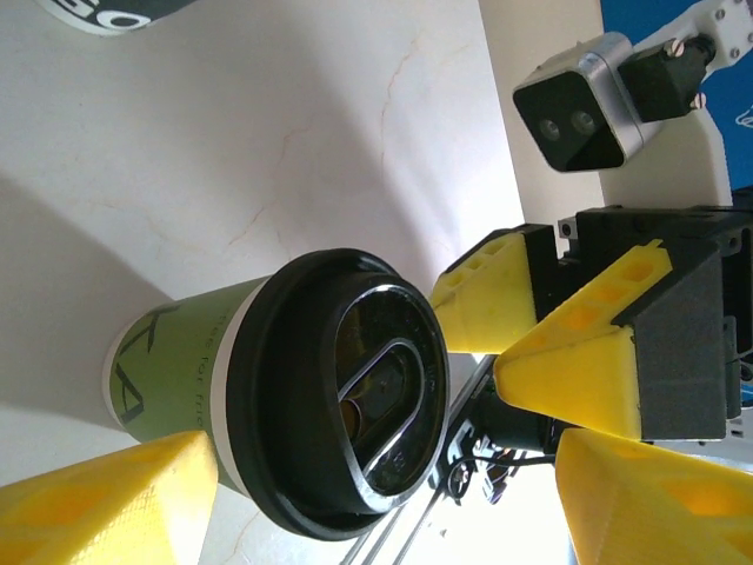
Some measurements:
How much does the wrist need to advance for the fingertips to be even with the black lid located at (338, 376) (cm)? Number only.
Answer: 3.3
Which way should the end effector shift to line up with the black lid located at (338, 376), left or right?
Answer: left
